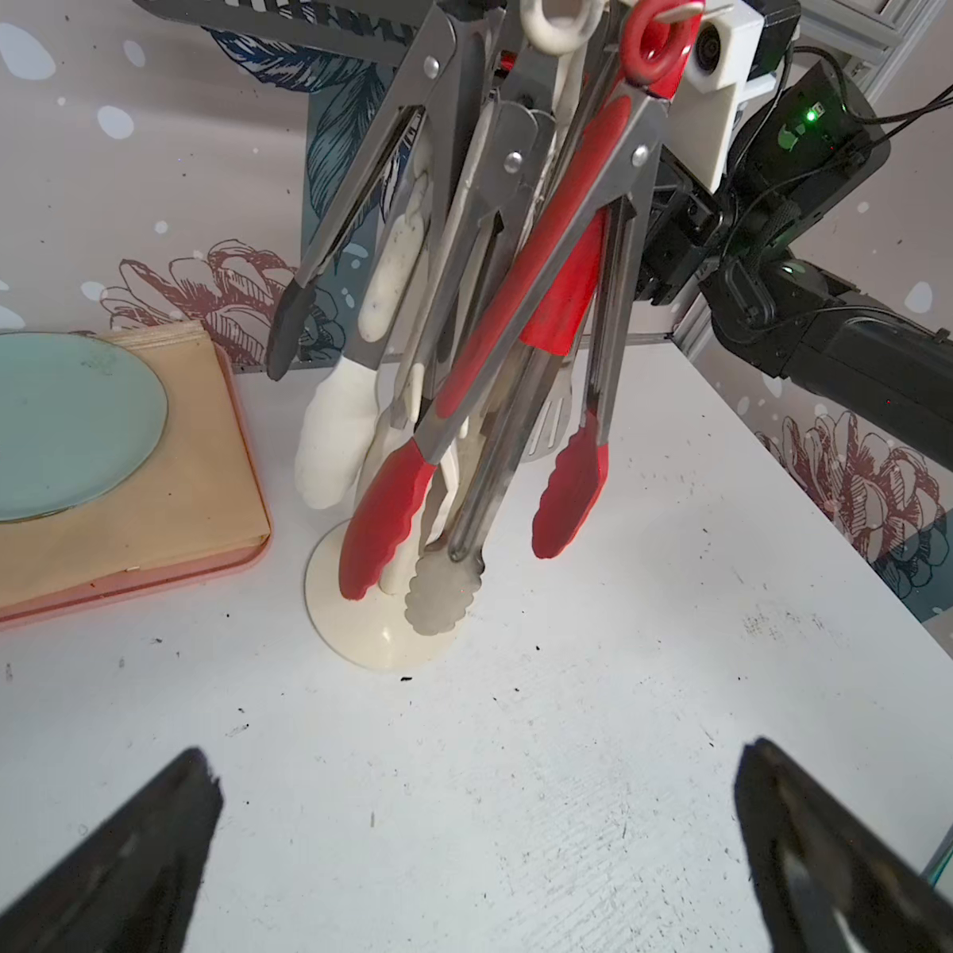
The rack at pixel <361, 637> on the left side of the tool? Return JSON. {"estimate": true}
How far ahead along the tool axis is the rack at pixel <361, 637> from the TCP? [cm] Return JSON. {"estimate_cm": 26.3}
